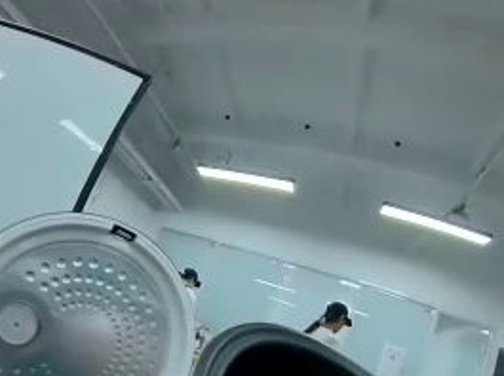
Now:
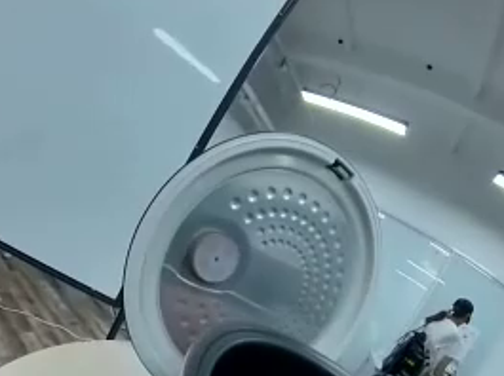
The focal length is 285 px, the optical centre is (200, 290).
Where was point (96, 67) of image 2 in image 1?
out of view
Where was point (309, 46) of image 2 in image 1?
[199, 125]
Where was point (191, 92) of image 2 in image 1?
[55, 183]
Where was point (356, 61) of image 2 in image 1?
[243, 133]
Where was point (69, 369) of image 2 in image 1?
out of view
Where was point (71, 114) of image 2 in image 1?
out of view
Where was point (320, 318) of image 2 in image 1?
[146, 366]
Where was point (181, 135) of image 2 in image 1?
hidden
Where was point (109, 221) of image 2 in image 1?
out of view
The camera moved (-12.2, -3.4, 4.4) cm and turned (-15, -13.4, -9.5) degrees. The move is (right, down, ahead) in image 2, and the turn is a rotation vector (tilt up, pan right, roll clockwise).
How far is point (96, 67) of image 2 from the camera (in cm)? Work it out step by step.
Match in image 1: out of view, so can't triangulate
Depth by eye ≈ 49.8 cm
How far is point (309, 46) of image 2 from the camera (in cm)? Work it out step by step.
Match in image 1: (199, 125)
Lens distortion: too large to triangulate
Depth by eye ≈ 278.4 cm
